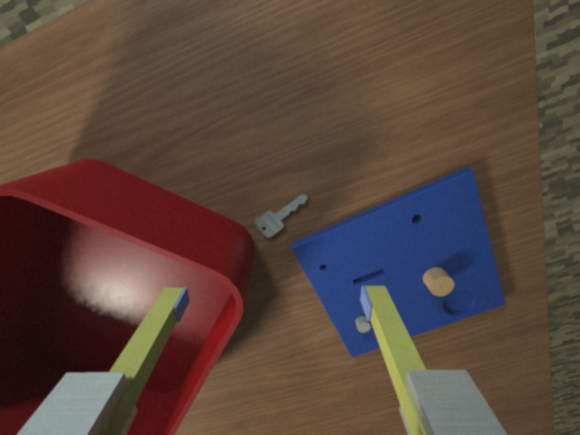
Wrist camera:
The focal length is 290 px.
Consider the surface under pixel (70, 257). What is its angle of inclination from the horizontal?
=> 0°
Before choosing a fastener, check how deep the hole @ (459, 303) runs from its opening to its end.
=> 3 millimeters
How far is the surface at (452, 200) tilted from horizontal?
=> 0°
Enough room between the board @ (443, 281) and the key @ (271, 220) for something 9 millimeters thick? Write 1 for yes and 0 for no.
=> 1
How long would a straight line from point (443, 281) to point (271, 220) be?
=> 167 millimeters
